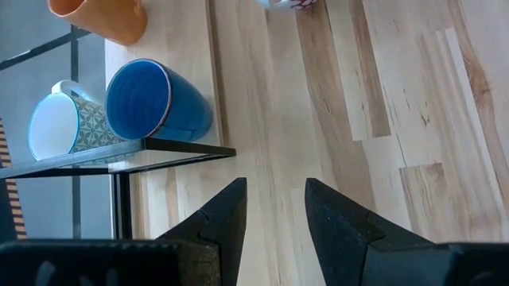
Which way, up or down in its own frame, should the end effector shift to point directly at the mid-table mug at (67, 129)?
Down

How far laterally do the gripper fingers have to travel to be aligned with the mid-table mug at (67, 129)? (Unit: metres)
0.220 m left

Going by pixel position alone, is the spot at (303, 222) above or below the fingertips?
Below

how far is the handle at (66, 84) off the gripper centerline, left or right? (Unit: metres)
0.250 m left

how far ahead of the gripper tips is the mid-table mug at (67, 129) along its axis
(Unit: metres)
0.175 m

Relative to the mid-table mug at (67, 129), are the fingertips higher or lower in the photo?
Lower

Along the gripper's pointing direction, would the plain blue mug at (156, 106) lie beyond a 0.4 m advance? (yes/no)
No

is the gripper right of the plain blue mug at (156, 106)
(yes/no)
Yes

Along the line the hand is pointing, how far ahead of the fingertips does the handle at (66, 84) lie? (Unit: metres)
0.229 m

